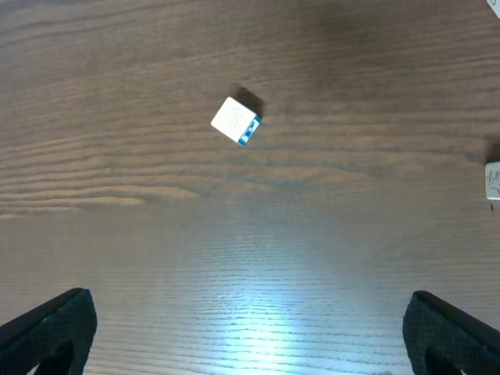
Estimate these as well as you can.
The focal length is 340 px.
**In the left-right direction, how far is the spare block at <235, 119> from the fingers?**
0.9 cm left

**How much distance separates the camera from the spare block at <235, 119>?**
approx. 29.6 cm

